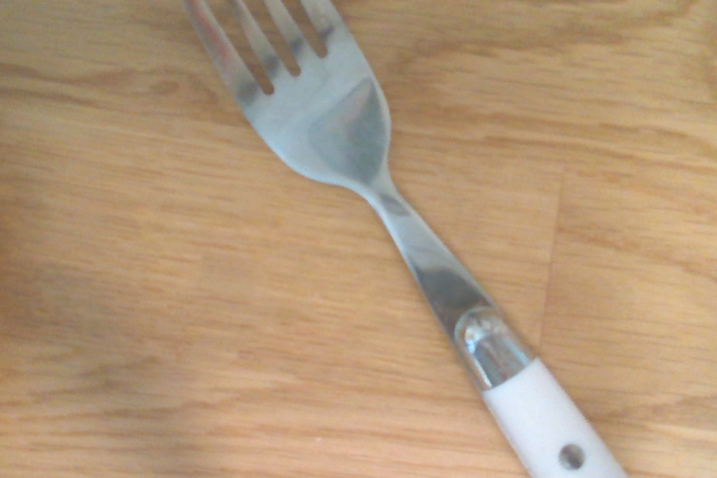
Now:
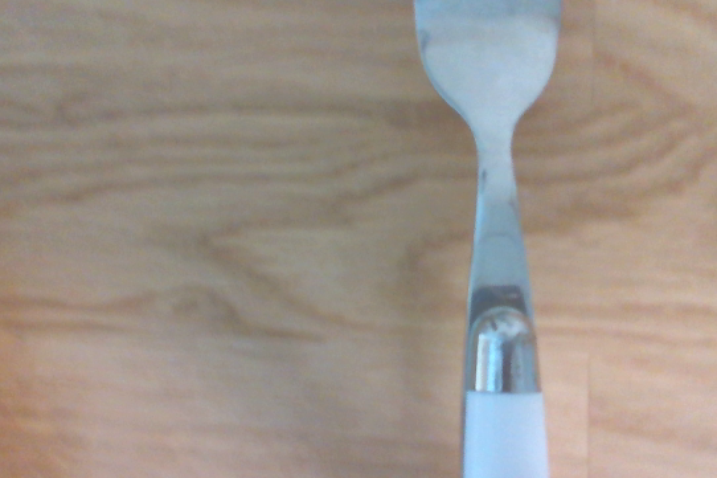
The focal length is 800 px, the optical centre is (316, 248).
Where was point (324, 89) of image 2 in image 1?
out of view
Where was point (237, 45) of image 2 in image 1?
out of view
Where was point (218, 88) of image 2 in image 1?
out of view
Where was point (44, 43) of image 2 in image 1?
out of view
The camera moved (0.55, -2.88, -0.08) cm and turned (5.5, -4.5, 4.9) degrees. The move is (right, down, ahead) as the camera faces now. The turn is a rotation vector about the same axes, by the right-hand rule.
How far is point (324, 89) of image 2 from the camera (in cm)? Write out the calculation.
In image 1: out of view, so can't triangulate
Depth by eye ≈ 18.0 cm
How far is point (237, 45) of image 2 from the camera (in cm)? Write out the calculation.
In image 1: out of view, so can't triangulate
Depth by eye ≈ 18.0 cm
